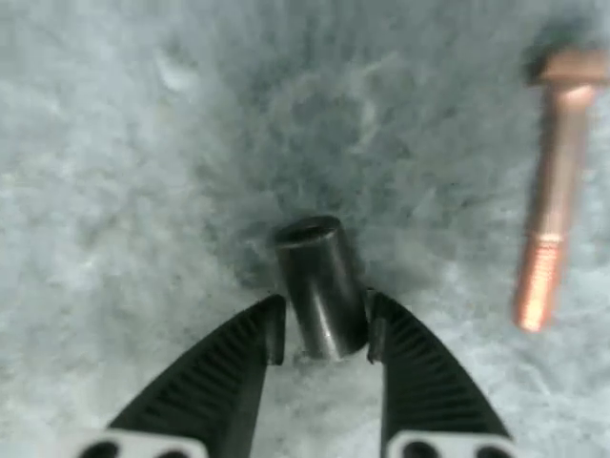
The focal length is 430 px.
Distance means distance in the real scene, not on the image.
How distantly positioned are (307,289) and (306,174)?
30 mm

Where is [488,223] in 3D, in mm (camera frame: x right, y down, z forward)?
(46, -2, 116)

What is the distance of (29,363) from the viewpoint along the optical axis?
0.127 m

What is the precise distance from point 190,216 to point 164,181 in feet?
0.036

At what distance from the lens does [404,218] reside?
115mm

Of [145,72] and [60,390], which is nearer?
[145,72]

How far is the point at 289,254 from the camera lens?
0.337ft

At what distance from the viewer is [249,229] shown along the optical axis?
0.380ft

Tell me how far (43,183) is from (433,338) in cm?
10.6

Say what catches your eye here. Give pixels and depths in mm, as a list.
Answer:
- dark cylindrical sleeve (319, 277): 103 mm
- copper bolt (553, 191): 110 mm

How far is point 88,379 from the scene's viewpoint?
12.8cm

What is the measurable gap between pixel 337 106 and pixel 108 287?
8.0 cm

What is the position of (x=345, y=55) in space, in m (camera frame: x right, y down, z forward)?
(0.007, -0.042, 0.104)

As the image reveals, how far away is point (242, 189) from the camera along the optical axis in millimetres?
113

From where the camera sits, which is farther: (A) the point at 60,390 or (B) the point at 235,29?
(A) the point at 60,390

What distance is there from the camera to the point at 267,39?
103mm

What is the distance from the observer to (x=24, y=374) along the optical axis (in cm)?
12.8
